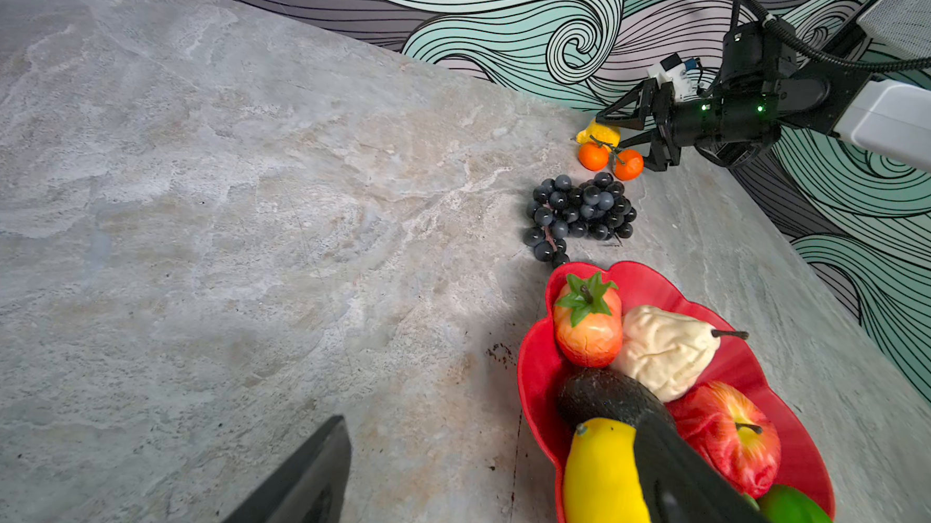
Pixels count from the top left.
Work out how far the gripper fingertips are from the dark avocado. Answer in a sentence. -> From the end effector fingertips to the dark avocado it is 16.9 centimetres.
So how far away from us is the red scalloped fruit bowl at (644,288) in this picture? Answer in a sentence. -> Seen from the camera, the red scalloped fruit bowl lies at a depth of 33.5 centimetres.
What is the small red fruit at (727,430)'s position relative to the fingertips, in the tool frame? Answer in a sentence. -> The hand-frame displacement from the fingertips to the small red fruit at (727,430) is 15.5 centimetres to the right, 13.1 centimetres down and 8.7 centimetres forward.
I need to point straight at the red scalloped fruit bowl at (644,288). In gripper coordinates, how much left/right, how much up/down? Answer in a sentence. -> To line the gripper up with the red scalloped fruit bowl at (644,288) in its own frame, it should move 14.4 centimetres to the right and 11.5 centimetres down.
